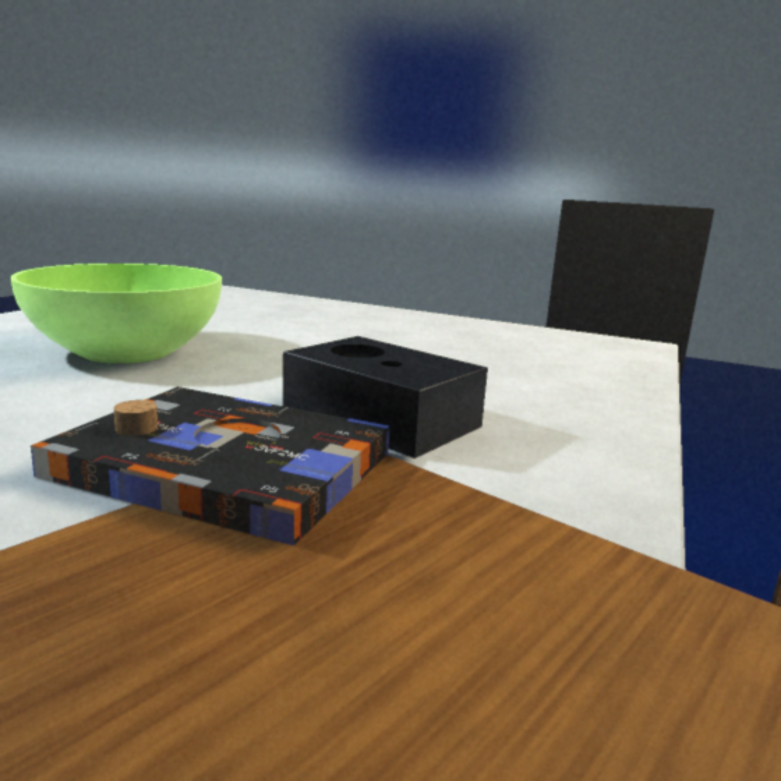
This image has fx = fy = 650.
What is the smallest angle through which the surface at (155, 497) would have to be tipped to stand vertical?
About 0 deg
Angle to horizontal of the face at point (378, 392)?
About 90 deg
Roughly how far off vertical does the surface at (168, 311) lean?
About 14 deg
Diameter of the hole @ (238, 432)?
About 0.05 m
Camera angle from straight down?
About 72 deg
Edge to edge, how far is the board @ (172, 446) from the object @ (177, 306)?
About 0.10 m
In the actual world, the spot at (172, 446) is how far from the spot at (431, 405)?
About 0.16 m
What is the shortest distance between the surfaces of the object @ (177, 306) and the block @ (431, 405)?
About 0.13 m
